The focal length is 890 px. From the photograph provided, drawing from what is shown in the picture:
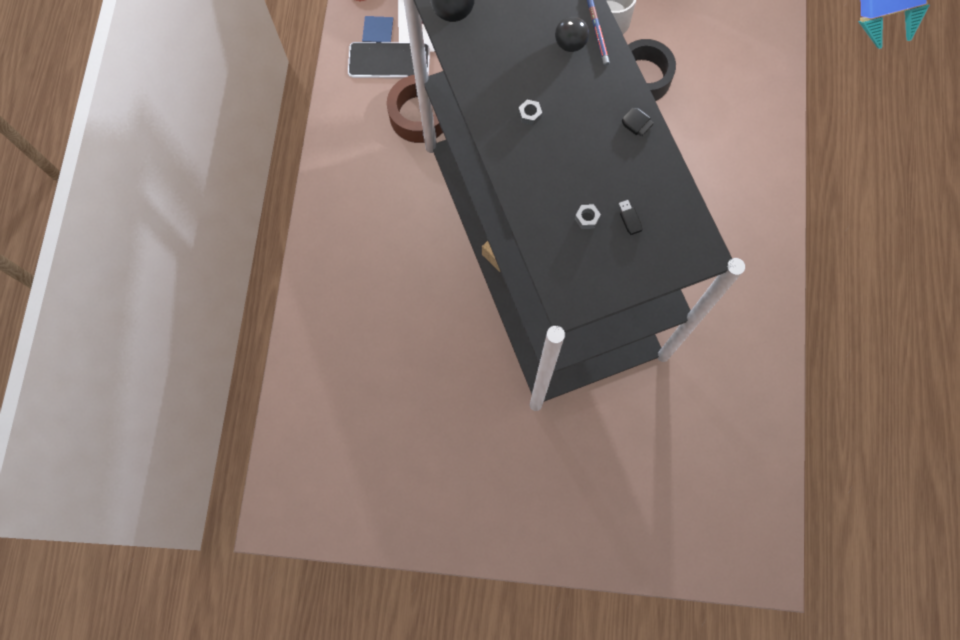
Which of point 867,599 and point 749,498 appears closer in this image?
point 749,498

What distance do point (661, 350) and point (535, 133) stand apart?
511mm

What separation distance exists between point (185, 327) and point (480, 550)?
0.792 meters

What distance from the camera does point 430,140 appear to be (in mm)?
1566

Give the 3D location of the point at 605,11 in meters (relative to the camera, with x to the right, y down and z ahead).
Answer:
(0.163, -0.401, 1.156)

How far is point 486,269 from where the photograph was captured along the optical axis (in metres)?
1.538

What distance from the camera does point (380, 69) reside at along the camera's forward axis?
5.413 ft

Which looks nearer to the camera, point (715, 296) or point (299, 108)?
point (715, 296)

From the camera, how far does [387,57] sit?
165.7 cm

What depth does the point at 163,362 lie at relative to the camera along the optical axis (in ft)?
5.600

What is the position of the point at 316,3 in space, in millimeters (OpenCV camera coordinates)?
(-443, -858, 2414)

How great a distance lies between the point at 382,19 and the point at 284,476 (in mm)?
866

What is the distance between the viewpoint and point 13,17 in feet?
7.911

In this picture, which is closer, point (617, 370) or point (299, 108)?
point (617, 370)

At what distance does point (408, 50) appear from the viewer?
1660 millimetres

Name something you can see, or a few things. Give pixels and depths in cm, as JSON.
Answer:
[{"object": "phone", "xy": [382, 60], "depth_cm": 165.5}, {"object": "nut", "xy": [587, 210], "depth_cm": 107.4}]

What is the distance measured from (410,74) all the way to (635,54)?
16.36 inches

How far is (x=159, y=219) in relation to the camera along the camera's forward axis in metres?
1.624
